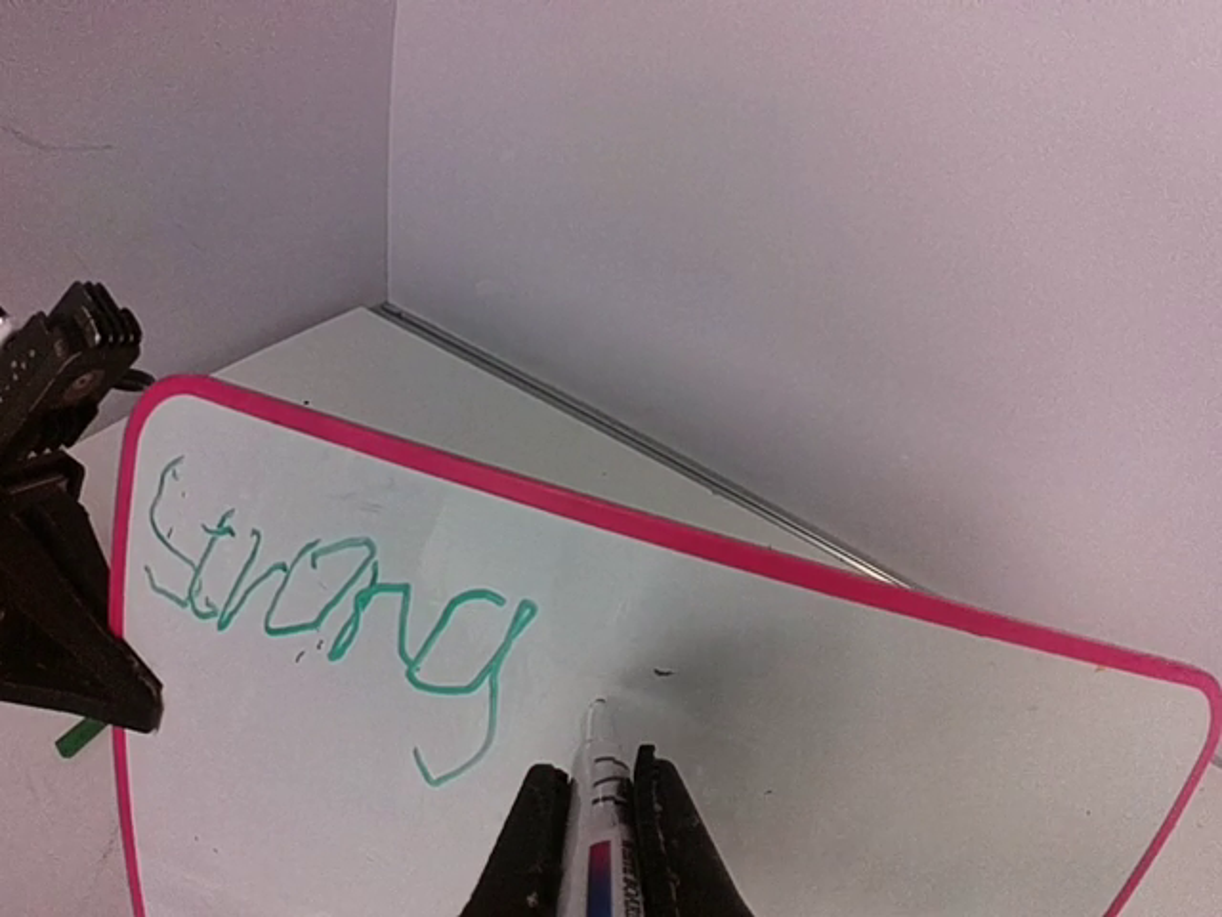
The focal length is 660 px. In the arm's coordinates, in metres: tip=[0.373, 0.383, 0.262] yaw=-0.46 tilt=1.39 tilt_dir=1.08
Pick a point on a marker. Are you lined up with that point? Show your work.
Marker: at (600, 887)
Where the gripper would land, going straight down: (612, 788)
Error right in the picture ≈ -0.005 m
Error up in the picture ≈ -0.023 m
Picture right, in the arm's axes = (cos(yaw), sin(yaw)) = (cos(-0.46), sin(-0.46)) = (0.896, -0.444)
Picture up, in the arm's axes = (-sin(yaw), cos(yaw)) = (0.444, 0.896)
Move = error right · picture right + error up · picture up = -0.005 · (0.896, -0.444) + (-0.023) · (0.444, 0.896) = (-0.015, -0.018) m
Target = tip + move = (0.373, 0.383) + (-0.015, -0.018) = (0.358, 0.365) m
Distance to move = √((-0.015)² + (-0.018)²) = 0.023 m
Lined up (within 0.02 m)? 0.023 ≥ 0.02, so no
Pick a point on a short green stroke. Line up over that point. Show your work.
Short green stroke: at (363, 587)
Where the gripper would land, going straight down: (612, 788)
Error right in the picture ≈ -0.060 m
Error up in the picture ≈ 0.069 m
Picture right, in the arm's axes = (cos(yaw), sin(yaw)) = (cos(-0.46), sin(-0.46)) = (0.896, -0.444)
Picture up, in the arm's axes = (-sin(yaw), cos(yaw)) = (0.444, 0.896)
Move = error right · picture right + error up · picture up = -0.060 · (0.896, -0.444) + 0.069 · (0.444, 0.896) = (-0.023, 0.088) m
Target = tip + move = (0.373, 0.383) + (-0.023, 0.088) = (0.350, 0.471) m
Distance to move = √((-0.023)² + 0.088²) = 0.091 m
Lined up to begin with (within 0.02 m)? 0.091 ≥ 0.02, so no
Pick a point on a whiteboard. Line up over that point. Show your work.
Whiteboard: at (379, 621)
Where the gripper would land, going straight down: (612, 788)
Error right in the picture ≈ -0.056 m
Error up in the picture ≈ 0.063 m
Picture right, in the arm's axes = (cos(yaw), sin(yaw)) = (cos(-0.46), sin(-0.46)) = (0.896, -0.444)
Picture up, in the arm's axes = (-sin(yaw), cos(yaw)) = (0.444, 0.896)
Move = error right · picture right + error up · picture up = -0.056 · (0.896, -0.444) + 0.063 · (0.444, 0.896) = (-0.022, 0.081) m
Target = tip + move = (0.373, 0.383) + (-0.022, 0.081) = (0.351, 0.464) m
Distance to move = √((-0.022)² + 0.081²) = 0.084 m
Lined up to begin with (within 0.02 m)? 0.084 ≥ 0.02, so no
